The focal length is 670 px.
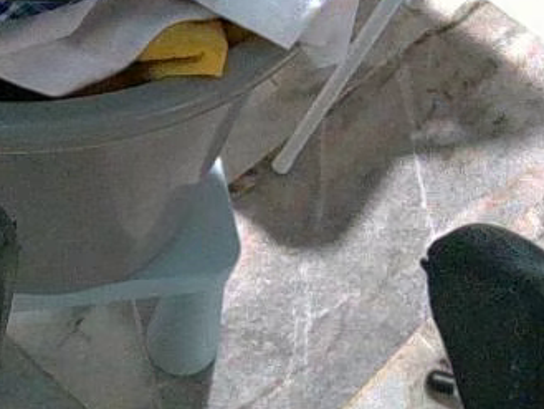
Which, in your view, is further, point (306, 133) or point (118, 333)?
point (306, 133)

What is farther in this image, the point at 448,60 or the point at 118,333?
the point at 448,60

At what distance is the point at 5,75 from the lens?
21.6 centimetres

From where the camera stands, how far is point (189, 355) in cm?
74.8

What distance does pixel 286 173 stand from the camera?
37.54 inches

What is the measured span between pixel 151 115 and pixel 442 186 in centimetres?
82.2

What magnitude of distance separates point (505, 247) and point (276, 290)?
30.81 inches

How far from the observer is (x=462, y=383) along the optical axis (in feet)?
0.32

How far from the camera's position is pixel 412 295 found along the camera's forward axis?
0.92 meters

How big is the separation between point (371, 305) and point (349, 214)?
132 mm

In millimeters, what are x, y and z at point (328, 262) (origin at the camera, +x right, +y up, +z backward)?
(72, -78, -908)

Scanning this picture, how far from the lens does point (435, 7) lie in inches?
46.29

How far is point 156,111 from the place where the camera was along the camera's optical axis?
0.24 meters

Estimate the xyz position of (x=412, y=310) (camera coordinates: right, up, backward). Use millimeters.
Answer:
(181, -140, -909)

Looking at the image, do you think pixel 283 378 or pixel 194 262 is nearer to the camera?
pixel 194 262

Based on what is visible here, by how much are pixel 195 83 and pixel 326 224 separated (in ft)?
2.27

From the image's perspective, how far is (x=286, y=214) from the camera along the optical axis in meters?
0.92

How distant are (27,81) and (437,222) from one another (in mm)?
827

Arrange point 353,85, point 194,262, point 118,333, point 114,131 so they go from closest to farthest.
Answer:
point 114,131
point 194,262
point 118,333
point 353,85

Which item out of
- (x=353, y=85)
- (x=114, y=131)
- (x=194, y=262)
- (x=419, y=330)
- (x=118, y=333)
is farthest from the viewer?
(x=353, y=85)

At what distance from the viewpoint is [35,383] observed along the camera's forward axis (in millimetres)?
739

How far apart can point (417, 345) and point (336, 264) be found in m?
0.14

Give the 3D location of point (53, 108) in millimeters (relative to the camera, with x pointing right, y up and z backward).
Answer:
(-78, 34, -232)
